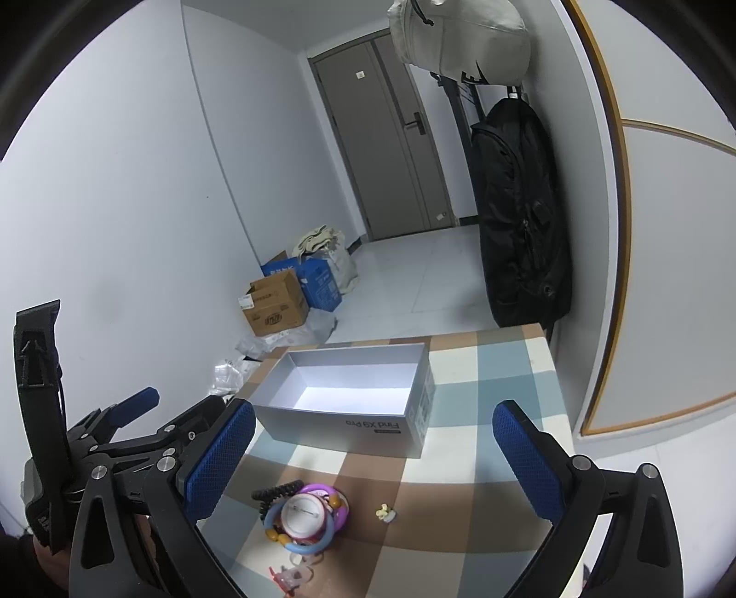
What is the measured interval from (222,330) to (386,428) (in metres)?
1.179

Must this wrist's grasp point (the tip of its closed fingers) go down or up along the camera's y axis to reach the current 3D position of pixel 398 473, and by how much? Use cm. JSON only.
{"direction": "down", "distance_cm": 10.1}

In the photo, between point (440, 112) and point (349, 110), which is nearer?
point (440, 112)

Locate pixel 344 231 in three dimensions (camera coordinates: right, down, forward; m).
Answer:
(-0.280, -0.787, 2.444)

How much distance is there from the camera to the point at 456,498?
0.612ft

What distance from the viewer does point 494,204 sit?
407mm

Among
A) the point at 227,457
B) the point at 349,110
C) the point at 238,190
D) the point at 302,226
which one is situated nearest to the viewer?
the point at 227,457

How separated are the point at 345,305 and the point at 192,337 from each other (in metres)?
0.864

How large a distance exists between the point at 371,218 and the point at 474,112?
1.620 meters

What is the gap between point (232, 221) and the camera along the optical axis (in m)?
1.251

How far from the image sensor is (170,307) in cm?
91.5

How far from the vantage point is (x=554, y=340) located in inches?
23.77

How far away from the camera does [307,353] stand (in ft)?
1.118

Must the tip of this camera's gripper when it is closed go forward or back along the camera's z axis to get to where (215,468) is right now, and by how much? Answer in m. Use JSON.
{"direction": "back", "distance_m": 0.062}

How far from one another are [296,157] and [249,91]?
64.4 cm

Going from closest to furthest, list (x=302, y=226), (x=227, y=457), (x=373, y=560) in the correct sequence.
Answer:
(x=227, y=457) < (x=373, y=560) < (x=302, y=226)

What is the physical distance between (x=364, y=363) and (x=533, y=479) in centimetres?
26.1

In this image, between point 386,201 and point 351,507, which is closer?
point 351,507

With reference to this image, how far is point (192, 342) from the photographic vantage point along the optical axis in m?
1.005

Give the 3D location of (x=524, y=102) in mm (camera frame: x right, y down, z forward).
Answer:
(257, -375, 332)

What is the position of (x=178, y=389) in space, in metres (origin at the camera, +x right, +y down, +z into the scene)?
(-0.791, 0.283, 0.909)

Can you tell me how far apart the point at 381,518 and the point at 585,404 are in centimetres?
42.3

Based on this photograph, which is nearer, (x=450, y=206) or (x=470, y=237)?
(x=470, y=237)

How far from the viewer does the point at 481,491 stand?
0.185 metres

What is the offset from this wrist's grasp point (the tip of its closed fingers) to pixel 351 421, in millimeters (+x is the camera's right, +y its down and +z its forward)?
(-22, 49, 98)

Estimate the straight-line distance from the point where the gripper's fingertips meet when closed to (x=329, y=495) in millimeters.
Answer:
139

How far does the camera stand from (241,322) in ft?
4.195
